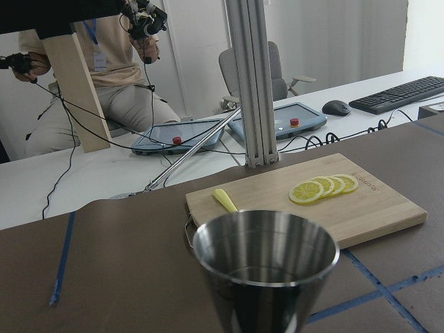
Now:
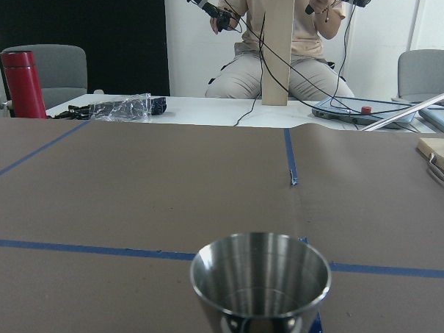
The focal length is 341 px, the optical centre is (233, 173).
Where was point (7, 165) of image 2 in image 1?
out of view
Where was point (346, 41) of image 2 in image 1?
[173, 50]
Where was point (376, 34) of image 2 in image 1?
[197, 36]
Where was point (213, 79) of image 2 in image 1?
[29, 135]
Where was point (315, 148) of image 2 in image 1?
[92, 236]
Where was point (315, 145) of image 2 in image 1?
[95, 229]
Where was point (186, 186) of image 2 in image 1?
out of view
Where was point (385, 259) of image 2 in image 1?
out of view
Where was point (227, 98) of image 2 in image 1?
[48, 154]
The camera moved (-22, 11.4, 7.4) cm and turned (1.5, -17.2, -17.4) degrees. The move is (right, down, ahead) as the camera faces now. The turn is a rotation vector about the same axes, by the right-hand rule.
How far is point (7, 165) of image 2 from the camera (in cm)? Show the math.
Same point in image 1: out of view, so can't triangulate
Depth ≈ 49.4 cm
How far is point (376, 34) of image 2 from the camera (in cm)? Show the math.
Same point in image 1: (197, 36)
Lens distortion: small
Without the rotation = (197, 36) rotated by (-1.5, 17.2, 17.4) degrees = (341, 53)
Shift in x = 341 − 376 = -35 px
Pixels from centre = 341 − 233 = 108 px
Depth = (focal length × move right − pixels from centre × move ahead) ÷ shift = (341 × (-22) − 108 × 7.4) ÷ (-35) = (-7502 − 799.2) ÷ (-35) = -8301.2 ÷ (-35) = 237.2 cm
